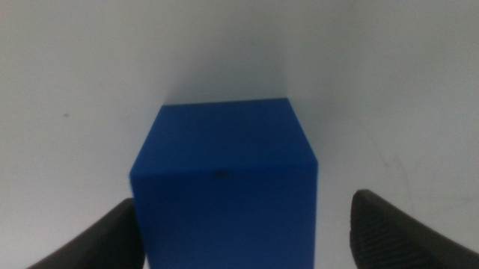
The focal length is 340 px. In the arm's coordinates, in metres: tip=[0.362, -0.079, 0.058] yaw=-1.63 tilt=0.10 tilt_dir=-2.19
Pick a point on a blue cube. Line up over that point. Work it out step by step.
Blue cube: pixel (224, 179)
Where the gripper would land: (250, 222)
Gap right in the image ≈ -0.009 m
Gap up in the image ≈ 0.028 m
Image right, in the arm's axes = (cos(yaw), sin(yaw)) = (cos(-1.63), sin(-1.63)) = (-0.059, -0.998)
Image up, in the arm's axes = (-sin(yaw), cos(yaw)) = (0.998, -0.059)
Move = gap right · image right + gap up · image up = -0.009 · (-0.059, -0.998) + 0.028 · (0.998, -0.059) = (0.028, 0.007) m
New position = tip + move = (0.362, -0.079) + (0.028, 0.007) = (0.390, -0.072) m
Distance to move = √(0.028² + 0.007²) = 0.029 m
Lined up before the move (within 0.02 m)? 0.029 ≥ 0.02, so no
